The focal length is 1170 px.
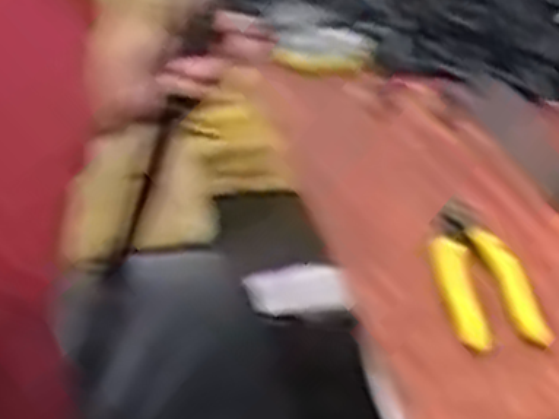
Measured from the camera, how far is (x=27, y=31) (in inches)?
21.76

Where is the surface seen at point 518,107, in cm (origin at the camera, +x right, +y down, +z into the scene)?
(20.8, -8.9, 100.1)

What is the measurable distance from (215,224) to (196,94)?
134.4 cm

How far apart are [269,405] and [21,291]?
0.646m

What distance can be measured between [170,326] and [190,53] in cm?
32.1

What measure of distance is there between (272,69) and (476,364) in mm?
437

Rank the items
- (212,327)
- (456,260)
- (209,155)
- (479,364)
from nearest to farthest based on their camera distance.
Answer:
1. (479,364)
2. (456,260)
3. (212,327)
4. (209,155)

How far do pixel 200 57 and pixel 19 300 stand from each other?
1.011 feet

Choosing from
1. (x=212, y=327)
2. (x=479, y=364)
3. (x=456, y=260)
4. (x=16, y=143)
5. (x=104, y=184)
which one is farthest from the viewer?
(x=212, y=327)

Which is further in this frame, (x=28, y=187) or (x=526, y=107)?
(x=526, y=107)

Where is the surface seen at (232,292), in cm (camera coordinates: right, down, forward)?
(-4.7, 8.5, 120.5)

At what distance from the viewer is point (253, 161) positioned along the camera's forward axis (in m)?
2.205

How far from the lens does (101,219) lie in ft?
3.085

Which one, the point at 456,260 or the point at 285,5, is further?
the point at 285,5

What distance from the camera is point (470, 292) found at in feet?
2.470

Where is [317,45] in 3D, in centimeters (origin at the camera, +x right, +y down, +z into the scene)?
(3.6, -15.7, 111.8)

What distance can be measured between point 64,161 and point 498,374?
0.930 ft

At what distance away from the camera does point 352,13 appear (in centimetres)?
117.0

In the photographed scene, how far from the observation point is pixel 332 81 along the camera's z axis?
1074 mm

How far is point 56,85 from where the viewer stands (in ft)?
1.912

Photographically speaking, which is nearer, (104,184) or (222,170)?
(104,184)

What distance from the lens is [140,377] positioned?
1062mm

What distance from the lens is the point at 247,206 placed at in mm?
2273
